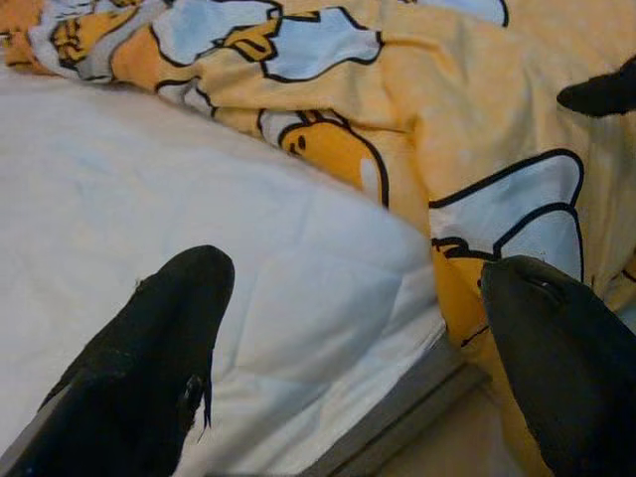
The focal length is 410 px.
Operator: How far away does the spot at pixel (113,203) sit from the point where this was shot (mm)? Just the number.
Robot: 408
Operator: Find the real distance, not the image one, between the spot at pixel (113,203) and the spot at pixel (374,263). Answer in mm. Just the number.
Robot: 269
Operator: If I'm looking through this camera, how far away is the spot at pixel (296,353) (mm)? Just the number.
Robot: 322
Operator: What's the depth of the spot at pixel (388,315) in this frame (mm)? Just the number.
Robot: 341
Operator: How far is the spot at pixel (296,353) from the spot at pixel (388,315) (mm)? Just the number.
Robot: 83
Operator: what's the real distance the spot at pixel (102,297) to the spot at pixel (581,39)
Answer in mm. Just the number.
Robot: 495
